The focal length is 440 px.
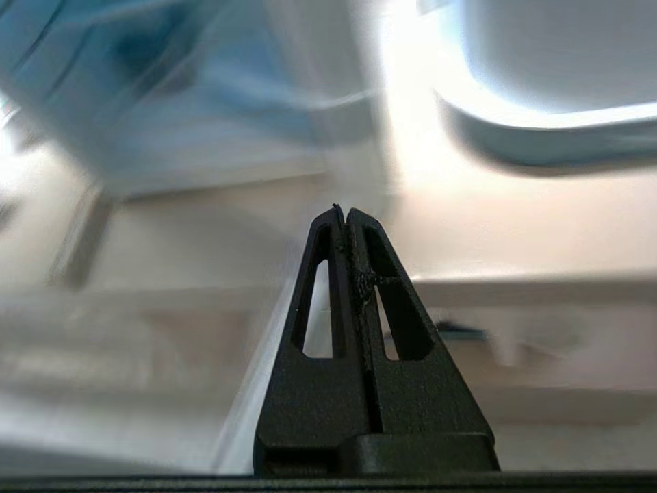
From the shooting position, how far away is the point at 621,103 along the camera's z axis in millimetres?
469

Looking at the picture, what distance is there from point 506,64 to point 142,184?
0.467 metres

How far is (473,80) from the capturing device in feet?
1.615

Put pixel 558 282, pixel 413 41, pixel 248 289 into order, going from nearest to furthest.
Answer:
pixel 558 282, pixel 248 289, pixel 413 41

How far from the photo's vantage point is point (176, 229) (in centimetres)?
54.1

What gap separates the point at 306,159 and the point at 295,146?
0.78 inches

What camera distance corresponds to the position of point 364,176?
1.511 feet

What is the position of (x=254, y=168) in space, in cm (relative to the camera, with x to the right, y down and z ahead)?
(-8.8, -9.2, 52.2)

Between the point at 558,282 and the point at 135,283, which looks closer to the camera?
the point at 558,282

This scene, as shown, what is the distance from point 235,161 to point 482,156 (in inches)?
10.92

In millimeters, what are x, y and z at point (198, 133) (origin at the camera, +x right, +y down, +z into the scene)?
(-161, -139, 541)

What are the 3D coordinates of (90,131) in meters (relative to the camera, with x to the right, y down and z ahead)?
(-0.291, -0.140, 0.529)

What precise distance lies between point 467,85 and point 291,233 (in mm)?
244

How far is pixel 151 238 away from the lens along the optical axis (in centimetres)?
54.4

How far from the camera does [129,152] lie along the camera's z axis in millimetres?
558

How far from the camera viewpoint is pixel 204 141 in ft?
1.765

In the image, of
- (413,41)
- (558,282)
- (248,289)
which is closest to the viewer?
(558,282)

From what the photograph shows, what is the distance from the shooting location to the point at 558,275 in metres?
0.401

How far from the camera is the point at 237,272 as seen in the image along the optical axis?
490 millimetres

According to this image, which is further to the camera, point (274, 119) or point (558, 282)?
point (274, 119)

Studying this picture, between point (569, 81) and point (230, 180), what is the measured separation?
15.75 inches

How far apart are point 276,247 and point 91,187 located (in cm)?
29.4

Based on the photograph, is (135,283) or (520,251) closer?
(520,251)
